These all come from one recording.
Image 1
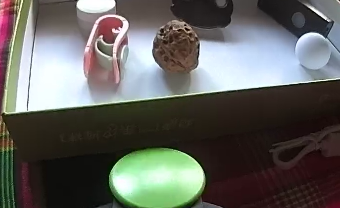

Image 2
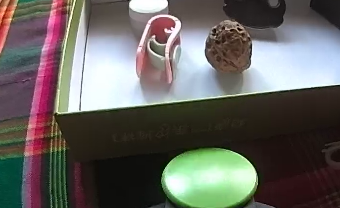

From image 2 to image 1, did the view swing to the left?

No

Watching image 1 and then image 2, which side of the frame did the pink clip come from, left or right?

Left

